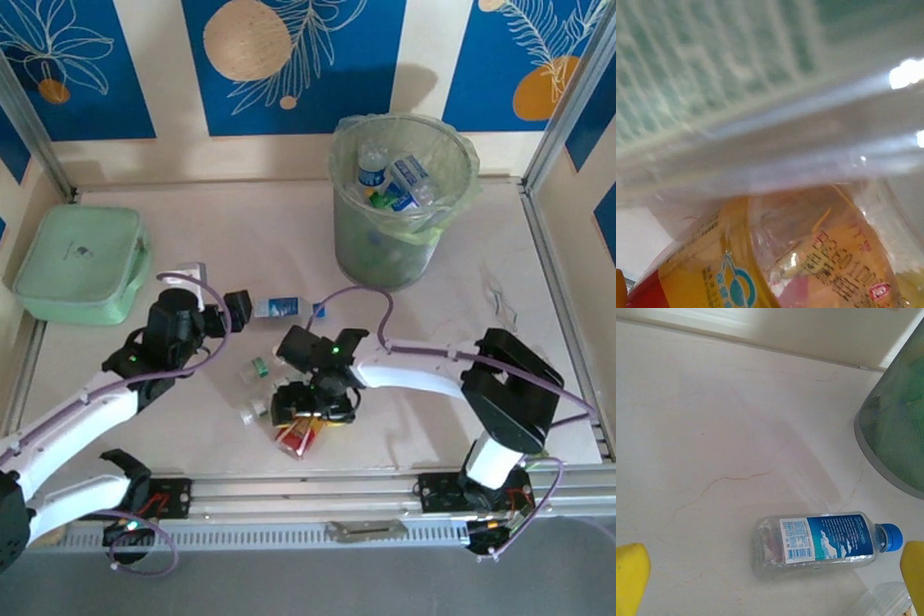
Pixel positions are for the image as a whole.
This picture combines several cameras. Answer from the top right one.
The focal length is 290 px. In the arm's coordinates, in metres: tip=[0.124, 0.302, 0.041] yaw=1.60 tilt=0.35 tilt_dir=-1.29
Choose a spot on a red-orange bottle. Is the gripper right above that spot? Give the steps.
Red-orange bottle: at (780, 283)
Where the gripper would land: (759, 284)
Error right in the picture ≈ 0.009 m
Error up in the picture ≈ 0.015 m
Picture right, in the arm's axes = (cos(yaw), sin(yaw)) = (cos(1.60), sin(1.60)) = (-0.029, 1.000)
Picture up, in the arm's axes = (-sin(yaw), cos(yaw)) = (-1.000, -0.029)
Move = error right · picture right + error up · picture up = 0.009 · (-0.029, 1.000) + 0.015 · (-1.000, -0.029) = (-0.015, 0.009) m
New position = tip + move = (0.124, 0.302) + (-0.015, 0.009) = (0.109, 0.311) m
Length of the move = √((-0.015)² + 0.009²) = 0.017 m
Lined up (within 0.02 m)? 0.017 < 0.02, so yes
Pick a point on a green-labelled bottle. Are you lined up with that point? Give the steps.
Green-labelled bottle: at (704, 81)
Where the gripper would land: (759, 284)
Error right in the picture ≈ -0.027 m
Error up in the picture ≈ 0.055 m
Picture right, in the arm's axes = (cos(yaw), sin(yaw)) = (cos(1.60), sin(1.60)) = (-0.029, 1.000)
Picture up, in the arm's axes = (-sin(yaw), cos(yaw)) = (-1.000, -0.029)
Move = error right · picture right + error up · picture up = -0.027 · (-0.029, 1.000) + 0.055 · (-1.000, -0.029) = (-0.054, -0.029) m
New position = tip + move = (0.124, 0.302) + (-0.054, -0.029) = (0.070, 0.273) m
Length of the move = √((-0.054)² + (-0.029)²) = 0.061 m
Lined up (within 0.02 m)? 0.061 ≥ 0.02, so no
